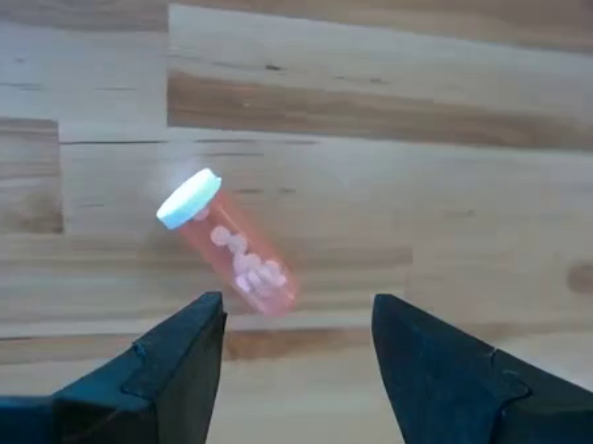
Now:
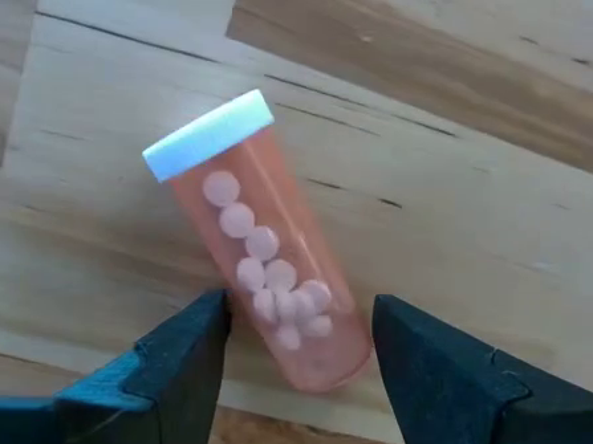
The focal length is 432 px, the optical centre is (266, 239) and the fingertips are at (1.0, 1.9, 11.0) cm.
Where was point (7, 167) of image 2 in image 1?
[67, 231]
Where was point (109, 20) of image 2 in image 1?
[100, 136]
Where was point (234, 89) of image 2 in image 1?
[182, 153]
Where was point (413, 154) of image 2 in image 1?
[293, 160]
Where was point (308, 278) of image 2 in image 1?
[266, 260]
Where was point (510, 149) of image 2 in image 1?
[349, 141]
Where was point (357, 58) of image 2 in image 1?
[245, 116]
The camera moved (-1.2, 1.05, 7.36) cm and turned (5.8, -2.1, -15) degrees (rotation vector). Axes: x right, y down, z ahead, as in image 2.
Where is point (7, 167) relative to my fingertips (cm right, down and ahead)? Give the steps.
Match in image 1: (67, 231)
Lens distortion: small
Corrected for the turn = (67, 231) rotated by (-5.8, 2.1, 15) degrees = (89, 226)
Parallax in x = 89 − 7 = 82 px
Pixels from centre = 89 − 266 = -177 px
Depth = (focal length × move right − pixels from centre × move ahead) / parallax = (432 × (-1.2) − (-177) × 7.36) / 82 = (-518.4 − (-1302.72)) / 82 = 784.32 / 82 = 9.6 cm
Right of the camera = (x − centre x) × depth / focal length = (7 − 266) × 9.6 / 432 = -5.8 cm
Down from the camera = (y − centre y) × depth / focal length = (167 − 239) × 9.6 / 432 = -1.6 cm
From the fingertips = (right, down, depth) − fingertips = (-5.8, -1.6, 9.6) − (1.0, 1.9, 11.0) = (-6.8, -3.5, -1.4) cm
Between the fingers? no
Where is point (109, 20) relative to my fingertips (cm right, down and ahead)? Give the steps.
Match in image 1: (100, 136)
Lens distortion: small
Corrected for the turn = (100, 136) rotated by (-5.8, 2.1, 15) degrees = (147, 146)
Parallax in y = 146 − 20 = 126 px
Pixels from centre = 146 − 239 = -93 px
Depth = (focal length × move down − pixels from centre × move ahead) / parallax = (432 × 1.05 − (-93) × 7.36) / 126 = (453.6 − (-684.48)) / 126 = 1138.08 / 126 = 9.0 cm
Right of the camera = (x − centre x) × depth / focal length = (109 − 266) × 9.0 / 432 = -3.3 cm
Down from the camera = (y − centre y) × depth / focal length = (20 − 239) × 9.0 / 432 = -4.6 cm
From the fingertips = (right, down, depth) − fingertips = (-3.3, -4.6, 9.0) − (1.0, 1.9, 11.0) = (-4.3, -6.5, -2.0) cm
Between the fingers? no
